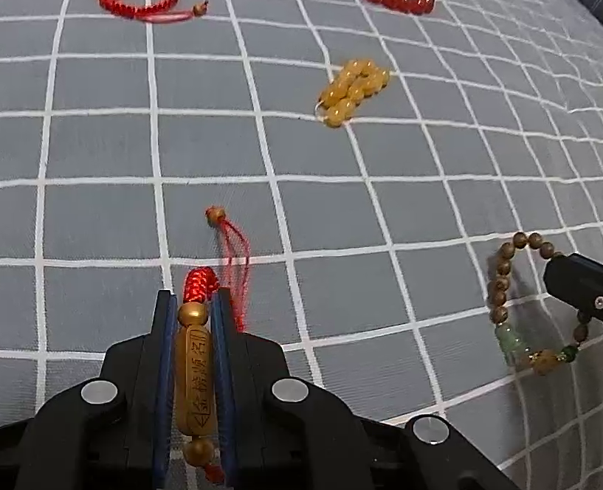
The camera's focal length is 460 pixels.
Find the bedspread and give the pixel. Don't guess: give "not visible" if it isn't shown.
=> x=48, y=98
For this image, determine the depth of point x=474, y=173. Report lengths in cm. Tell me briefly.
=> Estimated at 25.2 cm.
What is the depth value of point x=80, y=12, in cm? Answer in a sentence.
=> I'd say 21.0 cm.
